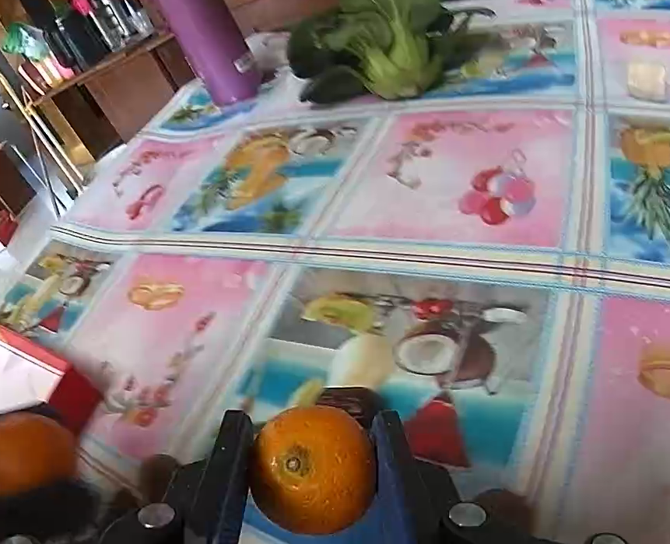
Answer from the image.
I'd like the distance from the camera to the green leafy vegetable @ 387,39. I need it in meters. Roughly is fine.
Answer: 0.31 m.
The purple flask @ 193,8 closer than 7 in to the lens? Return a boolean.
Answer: False
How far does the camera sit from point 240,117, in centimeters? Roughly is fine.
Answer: 44 cm.
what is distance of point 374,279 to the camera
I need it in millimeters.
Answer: 225 mm.
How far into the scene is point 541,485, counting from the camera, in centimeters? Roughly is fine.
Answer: 14 cm.
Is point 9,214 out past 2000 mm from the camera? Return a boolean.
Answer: True
